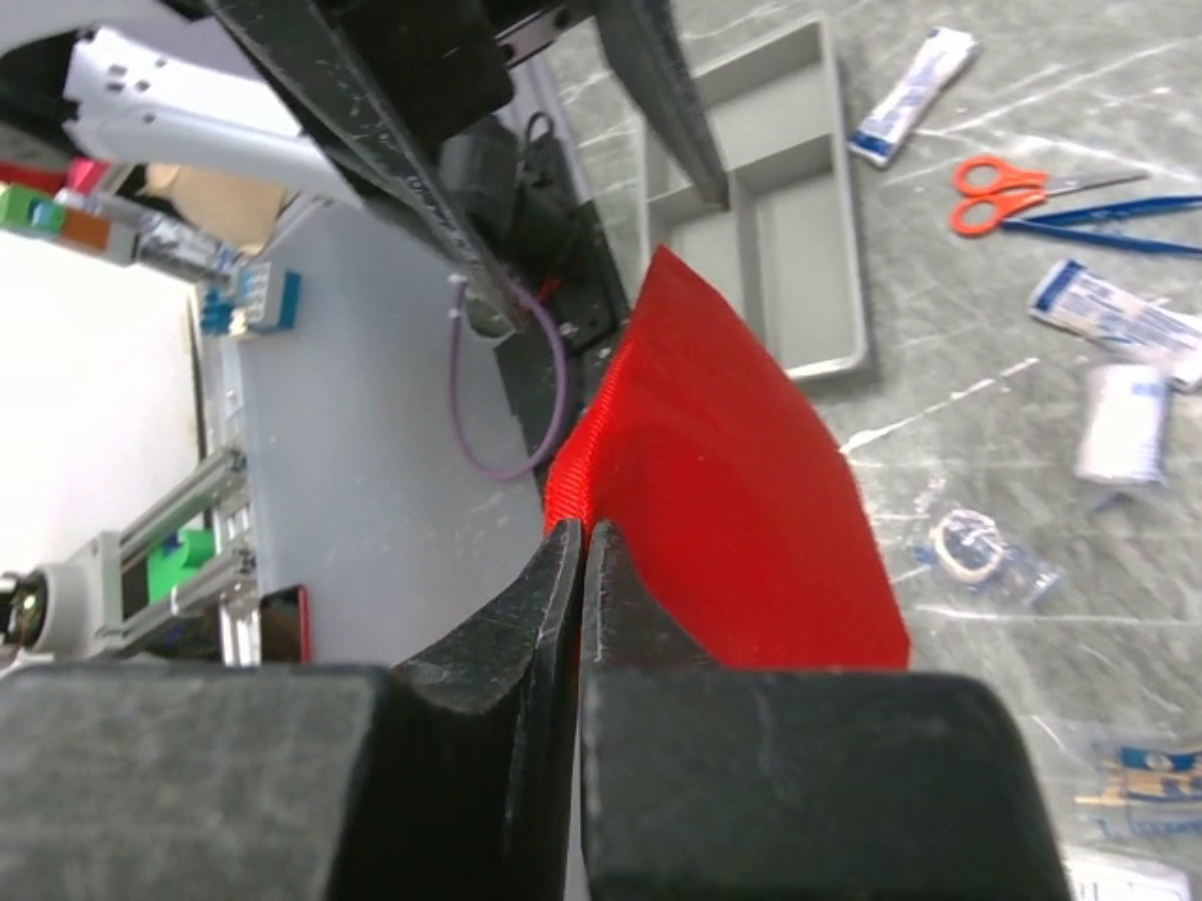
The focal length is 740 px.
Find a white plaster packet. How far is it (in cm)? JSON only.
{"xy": [1075, 299], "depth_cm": 37.2}
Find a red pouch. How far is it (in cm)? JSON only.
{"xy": [699, 449], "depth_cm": 18.6}
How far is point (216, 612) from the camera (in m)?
0.801
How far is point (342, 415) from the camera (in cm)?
72.5
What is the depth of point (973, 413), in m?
0.398
